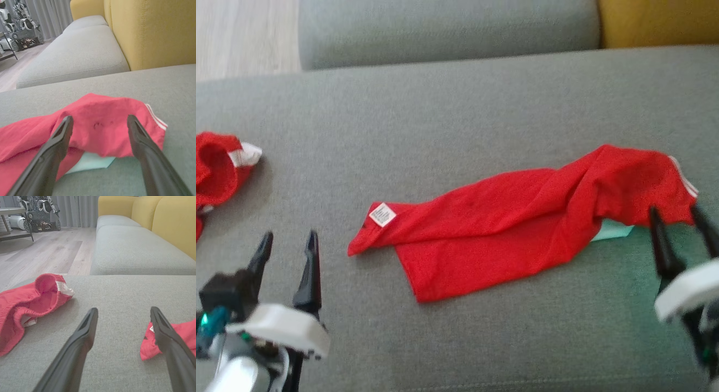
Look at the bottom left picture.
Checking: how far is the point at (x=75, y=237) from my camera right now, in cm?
About 256.4cm from the camera.

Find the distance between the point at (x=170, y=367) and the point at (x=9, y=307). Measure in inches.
I'd say 10.0in.

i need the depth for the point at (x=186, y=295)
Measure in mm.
Approximately 311mm.

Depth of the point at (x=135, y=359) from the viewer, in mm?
About 194mm from the camera.

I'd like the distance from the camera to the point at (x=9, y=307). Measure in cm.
Approximately 24.1cm.

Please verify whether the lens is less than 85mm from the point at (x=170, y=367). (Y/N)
Y

